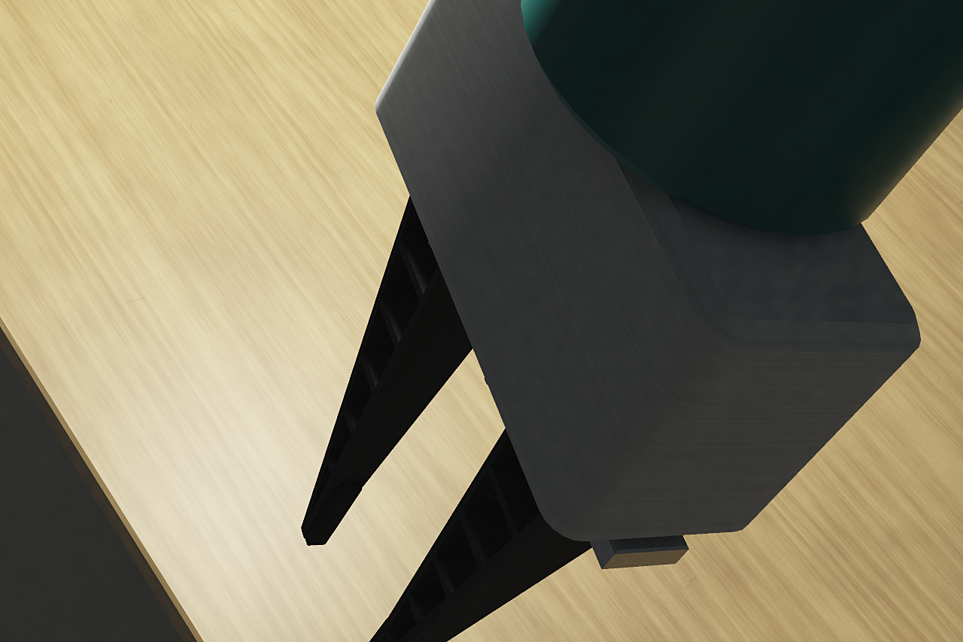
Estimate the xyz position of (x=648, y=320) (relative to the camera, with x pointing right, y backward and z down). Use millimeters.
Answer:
(26, -257, 0)

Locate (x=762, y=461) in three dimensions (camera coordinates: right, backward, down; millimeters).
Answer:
(48, -280, 24)

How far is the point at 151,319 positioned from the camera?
0.787 meters

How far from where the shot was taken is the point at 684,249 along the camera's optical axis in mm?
254

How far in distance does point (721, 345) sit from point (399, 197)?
2.001 ft

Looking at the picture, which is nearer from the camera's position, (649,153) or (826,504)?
(649,153)

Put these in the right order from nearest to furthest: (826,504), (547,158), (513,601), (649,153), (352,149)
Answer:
(649,153)
(547,158)
(513,601)
(826,504)
(352,149)

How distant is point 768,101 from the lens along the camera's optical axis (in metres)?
0.241

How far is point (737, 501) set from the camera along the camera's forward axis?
290 millimetres

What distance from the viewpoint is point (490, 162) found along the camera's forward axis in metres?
0.298

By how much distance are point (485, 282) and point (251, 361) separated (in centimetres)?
49.5

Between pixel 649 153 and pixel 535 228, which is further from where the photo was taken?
pixel 535 228

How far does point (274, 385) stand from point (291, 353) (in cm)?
2.0

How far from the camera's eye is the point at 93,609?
1537mm

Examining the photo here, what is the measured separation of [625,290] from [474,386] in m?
0.526

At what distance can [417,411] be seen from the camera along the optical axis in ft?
1.235

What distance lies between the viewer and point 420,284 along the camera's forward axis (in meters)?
0.346

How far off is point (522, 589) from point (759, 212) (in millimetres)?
116

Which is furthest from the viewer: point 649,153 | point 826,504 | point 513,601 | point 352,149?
point 352,149

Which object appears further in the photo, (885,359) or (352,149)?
(352,149)

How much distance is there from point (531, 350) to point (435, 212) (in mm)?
43

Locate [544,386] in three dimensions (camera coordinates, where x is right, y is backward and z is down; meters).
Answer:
(0.011, -0.282, 0.011)

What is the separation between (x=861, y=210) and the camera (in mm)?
267
